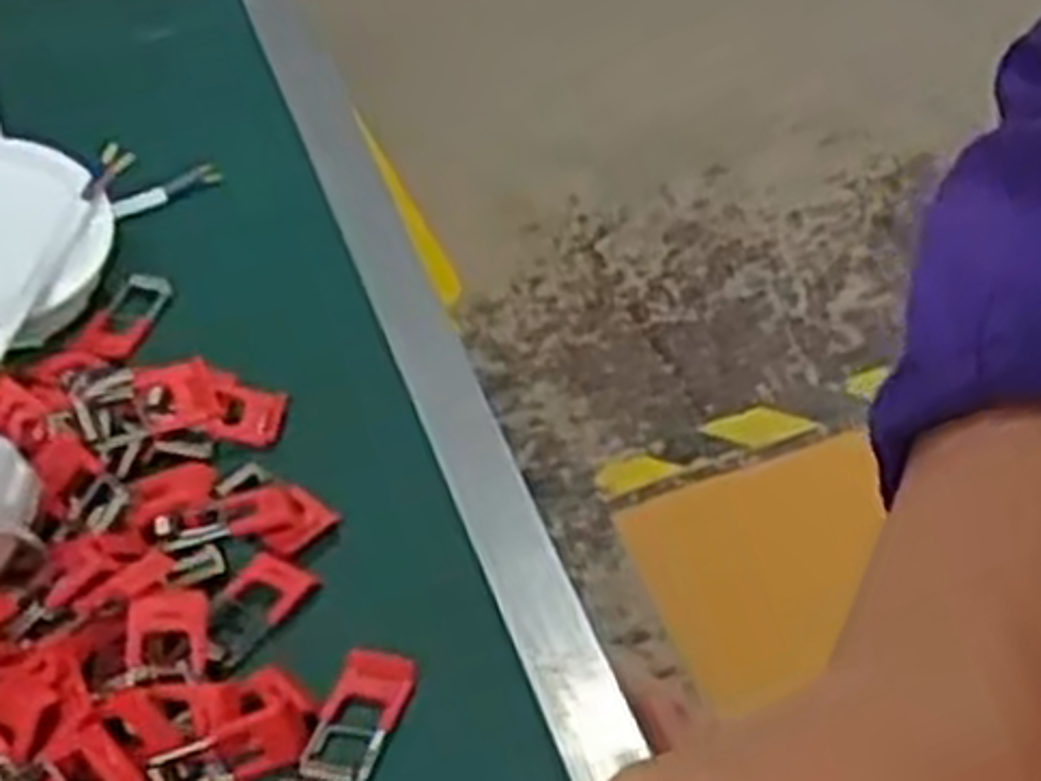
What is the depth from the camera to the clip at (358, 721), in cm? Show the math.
Edges: (395, 654), (326, 780)
Actual size across the view ≈ 3.5 cm
Size in pixels = √((395 − 326)² + (780 − 654)²) = 144 px
Focal length ≈ 1620 px
Depth = focal length × actual size / size in pixels = 1620 × 3.5 / 144 = 39.4 cm
